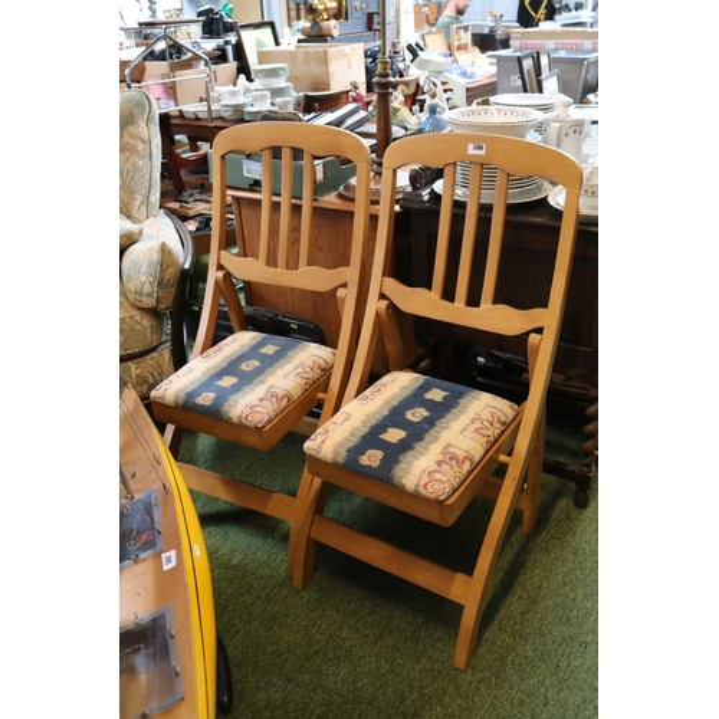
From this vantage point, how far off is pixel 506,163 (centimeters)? The camera is 227.4 centimeters from pixel 506,163.
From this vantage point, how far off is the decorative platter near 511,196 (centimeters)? The camera is 251.7 centimeters from the decorative platter near 511,196.
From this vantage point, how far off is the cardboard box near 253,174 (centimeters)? The camera is 283.3 centimeters from the cardboard box near 253,174.
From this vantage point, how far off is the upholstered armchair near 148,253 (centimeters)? The camera is 289.9 centimeters from the upholstered armchair near 148,253.
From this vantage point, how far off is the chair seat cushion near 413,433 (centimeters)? The camera is 229.5 centimeters from the chair seat cushion near 413,433.
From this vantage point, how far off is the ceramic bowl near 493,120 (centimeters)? The camera is 262.0 centimeters from the ceramic bowl near 493,120.
